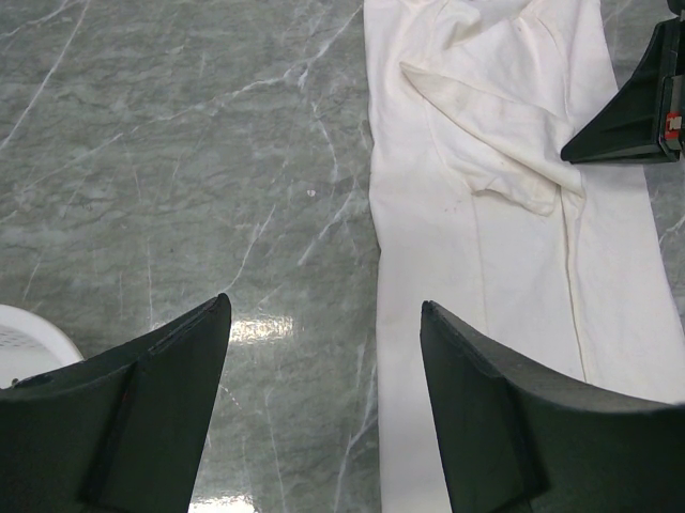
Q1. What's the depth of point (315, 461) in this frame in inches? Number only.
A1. 12.5

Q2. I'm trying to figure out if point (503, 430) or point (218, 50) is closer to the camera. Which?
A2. point (503, 430)

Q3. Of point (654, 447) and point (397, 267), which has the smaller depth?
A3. point (654, 447)

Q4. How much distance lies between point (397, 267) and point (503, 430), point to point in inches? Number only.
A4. 11.5

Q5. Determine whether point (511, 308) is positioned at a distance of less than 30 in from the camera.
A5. Yes

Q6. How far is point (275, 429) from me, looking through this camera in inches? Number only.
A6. 12.6

